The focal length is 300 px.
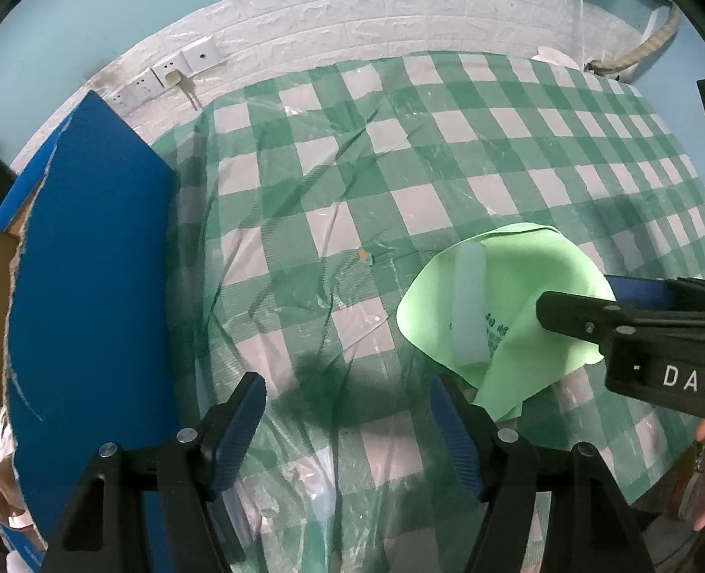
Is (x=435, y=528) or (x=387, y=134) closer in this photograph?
(x=435, y=528)

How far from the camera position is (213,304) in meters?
0.154

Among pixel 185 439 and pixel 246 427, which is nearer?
pixel 185 439

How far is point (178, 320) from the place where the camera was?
0.514 feet

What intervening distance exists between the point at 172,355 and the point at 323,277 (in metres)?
0.104

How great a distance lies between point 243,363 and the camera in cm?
14.4

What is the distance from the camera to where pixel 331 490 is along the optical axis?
123 millimetres

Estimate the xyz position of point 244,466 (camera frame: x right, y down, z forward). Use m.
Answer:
(-0.055, 0.092, 0.123)

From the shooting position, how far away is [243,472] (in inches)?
4.80

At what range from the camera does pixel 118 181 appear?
0.120 meters

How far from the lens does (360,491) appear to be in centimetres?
12.4

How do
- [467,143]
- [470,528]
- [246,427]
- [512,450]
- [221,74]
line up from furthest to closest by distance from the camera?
[221,74], [467,143], [470,528], [246,427], [512,450]

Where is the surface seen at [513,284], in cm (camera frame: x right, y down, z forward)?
(9.6, -0.2, 15.6)

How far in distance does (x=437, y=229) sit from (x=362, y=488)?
0.513 feet

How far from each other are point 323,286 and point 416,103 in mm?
174

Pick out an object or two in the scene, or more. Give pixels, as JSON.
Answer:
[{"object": "white brick-pattern wall", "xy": [348, 18]}]

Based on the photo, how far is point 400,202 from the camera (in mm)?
184

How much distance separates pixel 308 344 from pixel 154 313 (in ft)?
0.315
